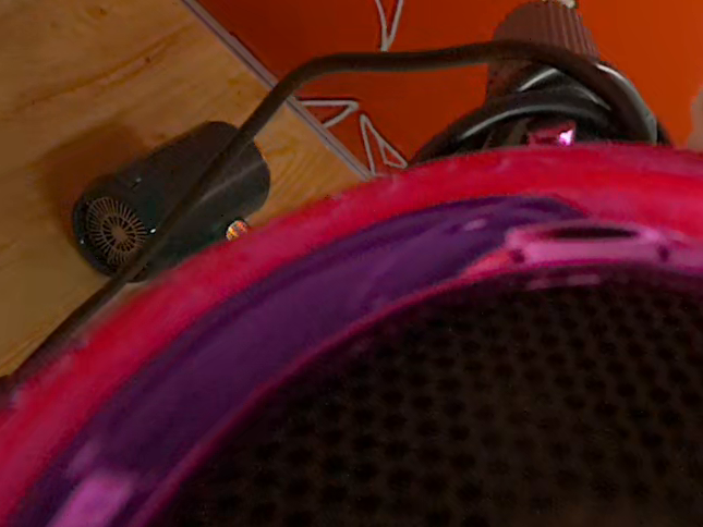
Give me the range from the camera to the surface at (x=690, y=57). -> Around 66.3 cm.
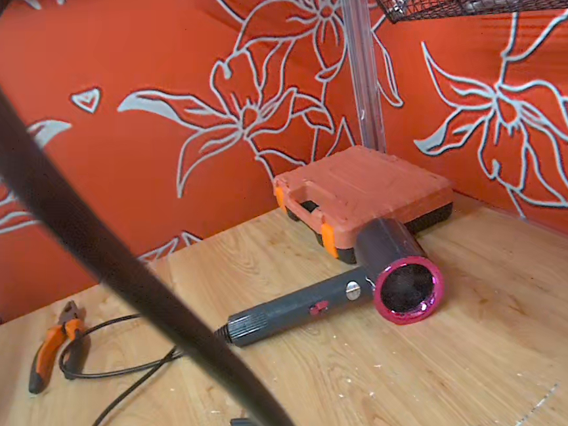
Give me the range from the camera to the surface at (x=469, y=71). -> Around 63.6 cm.
